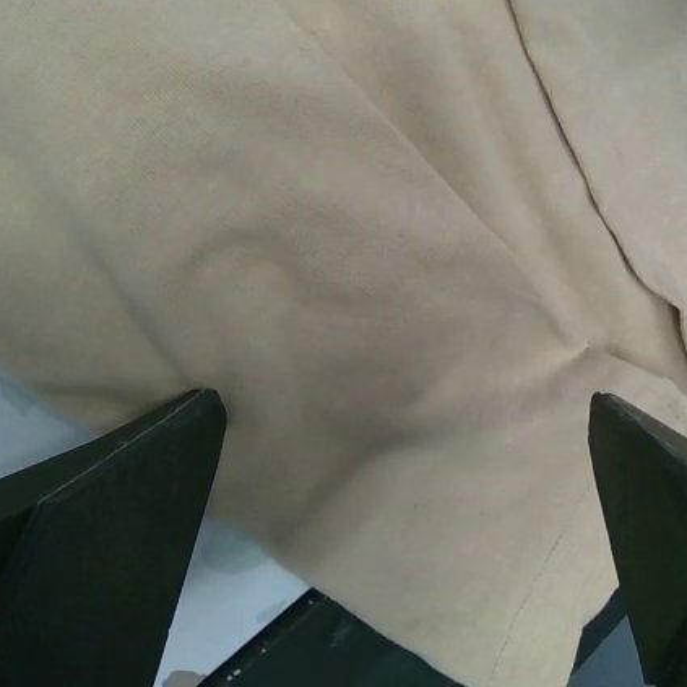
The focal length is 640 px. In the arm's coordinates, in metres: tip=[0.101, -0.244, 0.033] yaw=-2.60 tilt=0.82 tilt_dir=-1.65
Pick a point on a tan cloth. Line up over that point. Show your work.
Tan cloth: pixel (411, 179)
Going straight down, the gripper lands at: (360, 380)
Gap right in the image ≈ 0.013 m
Gap up in the image ≈ 0.052 m
Image right, in the arm's axes = (cos(yaw), sin(yaw)) = (cos(-2.60), sin(-2.60)) = (-0.857, -0.516)
Image up, in the arm's axes = (-sin(yaw), cos(yaw)) = (0.516, -0.857)
Move = gap right × image right + gap up × image up = 0.013 × (-0.857, -0.516) + 0.052 × (0.516, -0.857) = (0.016, -0.051) m
New position = tip + move = (0.101, -0.244) + (0.016, -0.051) = (0.117, -0.295) m
Length of the move = √(0.016² + (-0.051)²) = 0.053 m
Lined up before moving (within 0.02 m)? 0.053 ≥ 0.02, so no
